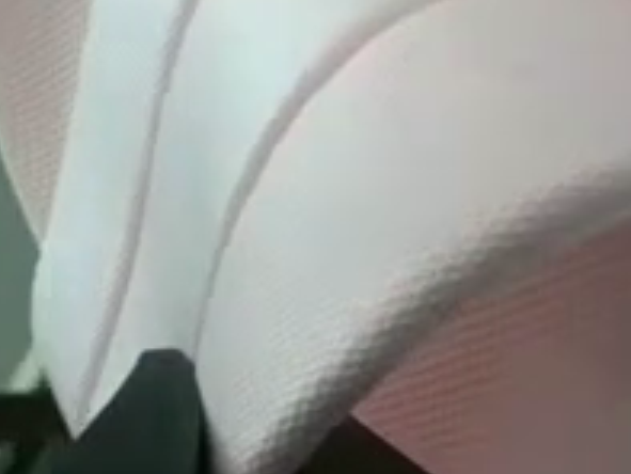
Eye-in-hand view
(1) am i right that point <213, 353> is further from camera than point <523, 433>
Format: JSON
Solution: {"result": false}
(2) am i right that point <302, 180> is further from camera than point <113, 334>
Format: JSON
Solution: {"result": false}
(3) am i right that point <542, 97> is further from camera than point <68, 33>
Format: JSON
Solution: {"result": false}
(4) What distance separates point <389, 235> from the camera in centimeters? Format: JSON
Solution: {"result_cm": 8.0}
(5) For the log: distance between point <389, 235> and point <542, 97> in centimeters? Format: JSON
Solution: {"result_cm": 1.7}
